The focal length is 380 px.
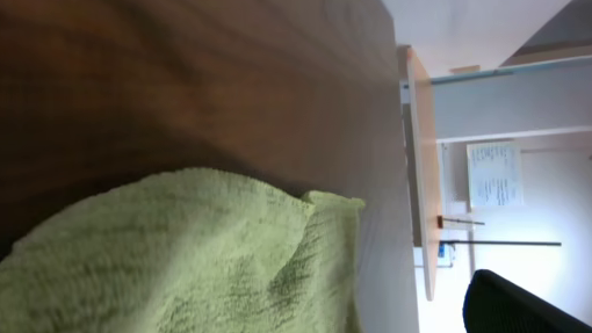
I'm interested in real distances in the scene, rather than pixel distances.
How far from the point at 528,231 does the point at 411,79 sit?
2.66 meters

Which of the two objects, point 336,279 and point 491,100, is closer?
point 336,279

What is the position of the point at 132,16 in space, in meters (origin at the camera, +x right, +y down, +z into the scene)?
(-0.052, -0.048, 0.117)

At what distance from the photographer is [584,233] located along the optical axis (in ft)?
9.89

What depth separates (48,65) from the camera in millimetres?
90

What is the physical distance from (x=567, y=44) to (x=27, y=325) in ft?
7.93

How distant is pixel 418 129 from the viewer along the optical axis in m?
1.19

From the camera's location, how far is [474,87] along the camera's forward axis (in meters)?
3.03

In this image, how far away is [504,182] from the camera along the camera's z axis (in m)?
3.21

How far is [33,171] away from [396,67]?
812mm

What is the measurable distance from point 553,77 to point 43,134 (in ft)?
11.41

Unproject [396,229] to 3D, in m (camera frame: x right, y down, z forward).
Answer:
(0.173, 0.108, 0.657)

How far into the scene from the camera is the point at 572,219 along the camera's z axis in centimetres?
303.6

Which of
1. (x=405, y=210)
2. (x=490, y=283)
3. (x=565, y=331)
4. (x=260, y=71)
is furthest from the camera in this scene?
(x=405, y=210)

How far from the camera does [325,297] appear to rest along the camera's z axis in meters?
0.26

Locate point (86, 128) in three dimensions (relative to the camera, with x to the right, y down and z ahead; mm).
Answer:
(-56, -10, 100)

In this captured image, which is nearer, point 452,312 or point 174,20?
point 174,20

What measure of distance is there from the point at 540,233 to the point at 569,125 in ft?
2.95

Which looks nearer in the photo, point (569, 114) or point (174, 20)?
point (174, 20)

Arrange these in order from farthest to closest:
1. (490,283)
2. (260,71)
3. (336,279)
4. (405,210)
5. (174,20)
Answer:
1. (405,210)
2. (336,279)
3. (260,71)
4. (174,20)
5. (490,283)

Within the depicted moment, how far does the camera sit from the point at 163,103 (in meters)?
0.13

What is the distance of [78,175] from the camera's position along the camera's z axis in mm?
97

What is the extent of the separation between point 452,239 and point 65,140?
3.60 m
